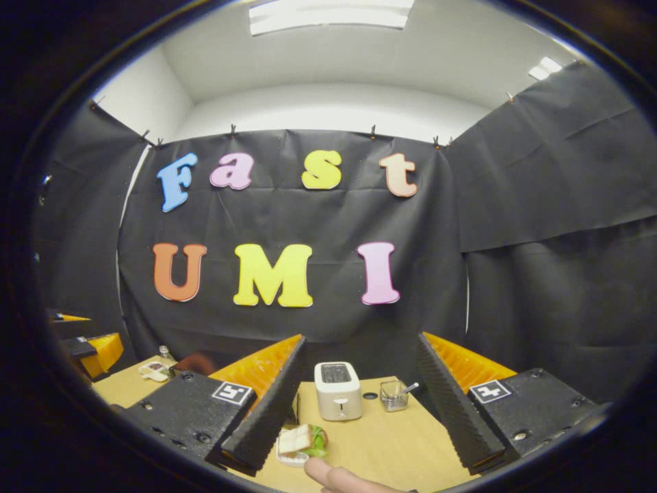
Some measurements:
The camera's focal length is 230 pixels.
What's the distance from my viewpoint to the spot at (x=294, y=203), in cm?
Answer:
104.7
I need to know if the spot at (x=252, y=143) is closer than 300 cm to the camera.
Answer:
Yes
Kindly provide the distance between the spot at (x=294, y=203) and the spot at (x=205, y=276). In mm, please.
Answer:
601
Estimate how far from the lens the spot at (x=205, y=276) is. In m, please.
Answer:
0.930
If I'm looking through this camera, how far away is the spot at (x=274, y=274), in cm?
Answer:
98.0
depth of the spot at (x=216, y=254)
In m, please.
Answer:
0.958
